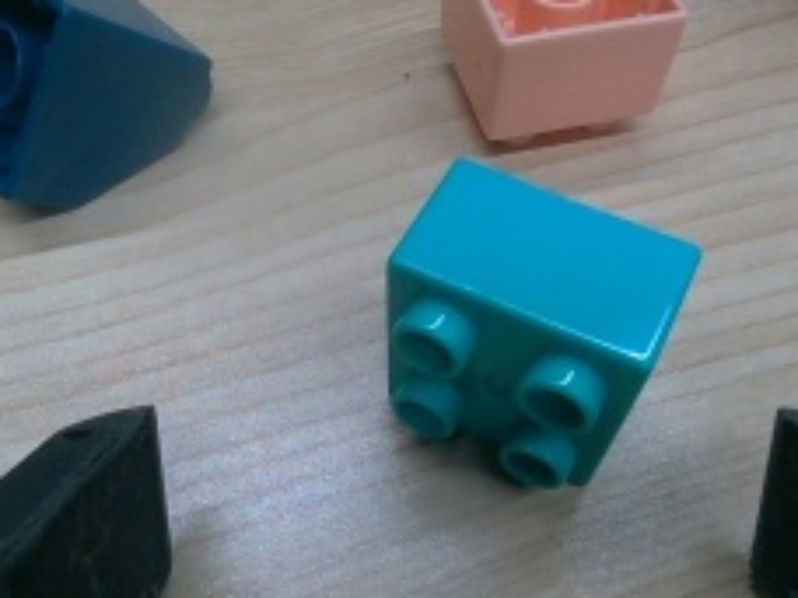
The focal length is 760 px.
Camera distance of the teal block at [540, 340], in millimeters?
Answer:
Approx. 85 mm
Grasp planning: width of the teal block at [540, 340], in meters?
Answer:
Approx. 0.03 m
